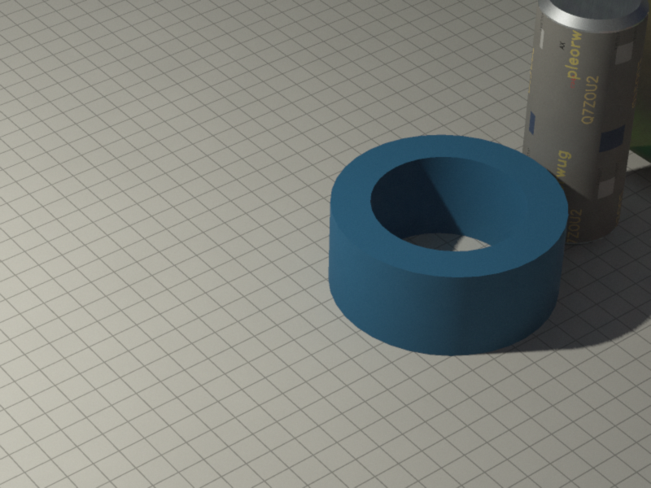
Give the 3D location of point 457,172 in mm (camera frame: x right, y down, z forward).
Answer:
(66, -36, 964)

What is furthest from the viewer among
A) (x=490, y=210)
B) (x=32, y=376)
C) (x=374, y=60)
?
(x=374, y=60)

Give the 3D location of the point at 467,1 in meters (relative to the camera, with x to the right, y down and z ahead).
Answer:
(0.086, -0.147, 1.171)

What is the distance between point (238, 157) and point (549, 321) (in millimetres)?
205

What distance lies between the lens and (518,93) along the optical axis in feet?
3.584

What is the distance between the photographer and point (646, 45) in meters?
1.118

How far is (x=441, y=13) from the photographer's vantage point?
3.803 ft

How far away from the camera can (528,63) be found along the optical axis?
43.96 inches

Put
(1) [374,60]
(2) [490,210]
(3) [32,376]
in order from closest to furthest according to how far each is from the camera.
(3) [32,376] → (2) [490,210] → (1) [374,60]

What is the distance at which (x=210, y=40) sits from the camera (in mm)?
1131

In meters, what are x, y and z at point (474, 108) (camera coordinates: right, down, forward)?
(0.083, -0.076, 1.079)

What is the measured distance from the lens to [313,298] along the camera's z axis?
0.946m

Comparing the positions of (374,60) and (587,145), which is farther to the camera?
(374,60)

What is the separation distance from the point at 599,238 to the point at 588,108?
0.273 ft

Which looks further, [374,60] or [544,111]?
[374,60]

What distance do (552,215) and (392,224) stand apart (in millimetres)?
90

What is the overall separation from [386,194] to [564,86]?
0.104 meters

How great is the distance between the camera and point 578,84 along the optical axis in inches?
36.16

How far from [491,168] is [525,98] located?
14.5 cm

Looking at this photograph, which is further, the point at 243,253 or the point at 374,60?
the point at 374,60

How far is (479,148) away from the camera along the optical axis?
96.5 cm

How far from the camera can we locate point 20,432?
2.846 ft

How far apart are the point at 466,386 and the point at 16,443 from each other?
208mm
